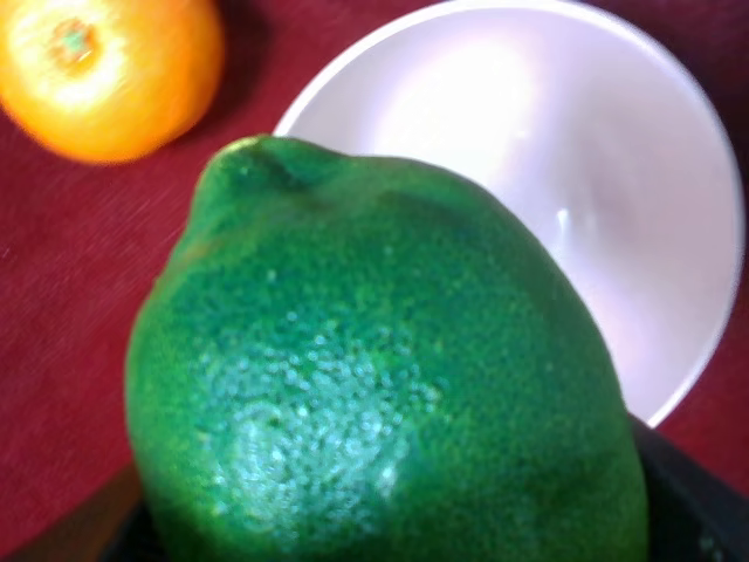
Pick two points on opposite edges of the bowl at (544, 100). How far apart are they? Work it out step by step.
Physical span ~ 13.4 cm
Opposite edges: (386, 25), (734, 298)
Apparent span = sqrt((734 - 386)**2 + (298 - 25)**2) = 442 px
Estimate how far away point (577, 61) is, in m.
0.235
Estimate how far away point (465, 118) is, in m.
0.270
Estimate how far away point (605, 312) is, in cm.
27.1
